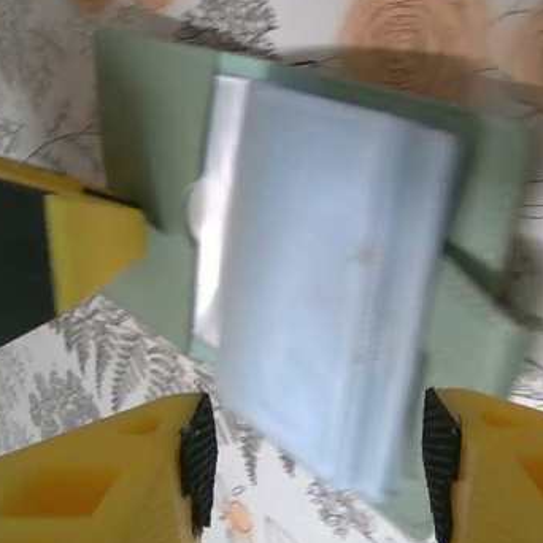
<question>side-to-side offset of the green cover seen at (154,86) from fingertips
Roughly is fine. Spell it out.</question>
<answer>left by five centimetres</answer>
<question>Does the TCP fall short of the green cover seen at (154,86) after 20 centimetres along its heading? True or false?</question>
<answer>false</answer>
